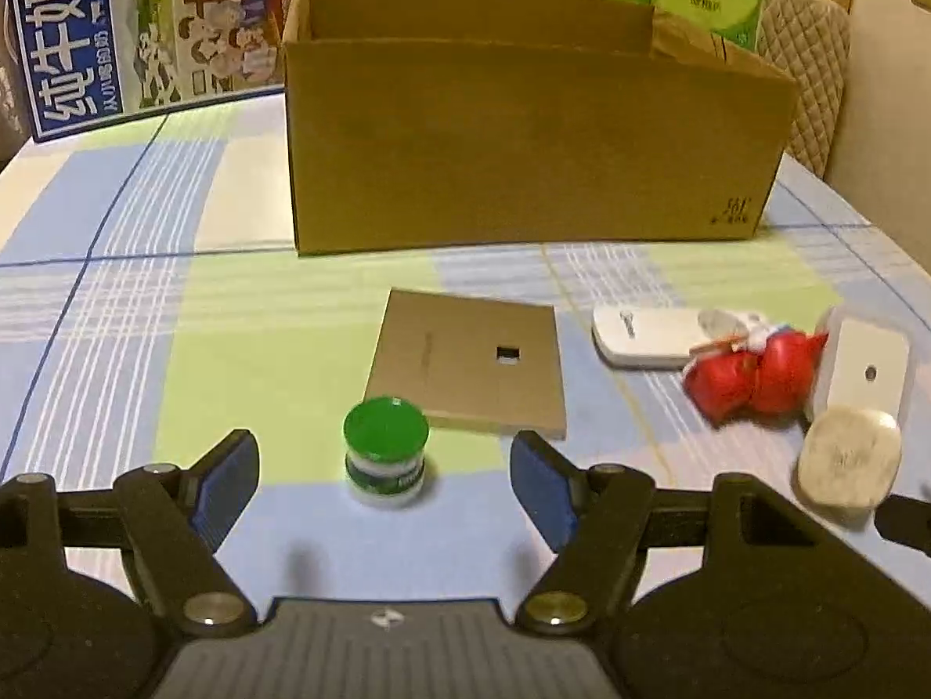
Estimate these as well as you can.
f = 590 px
If the green-lidded jar at pixel column 385, row 429 and the cardboard box at pixel column 450, row 114 were each packed in a box cut exactly to size, which box would the cardboard box at pixel column 450, row 114 go into, the bigger box or the smaller box?
the bigger box
A person faces the camera. To push the green-lidded jar at pixel column 385, row 429 toward the white remote at pixel column 633, row 337, which way should they slide it, their left or right?
left
If you read the photo like a line of English text, does the white remote at pixel column 633, row 337 come after or before the middle?
after
If the robot must push one through a tight opening, which is the safer choice, the green-lidded jar at pixel column 385, row 429 or the cardboard box at pixel column 450, row 114?
the green-lidded jar
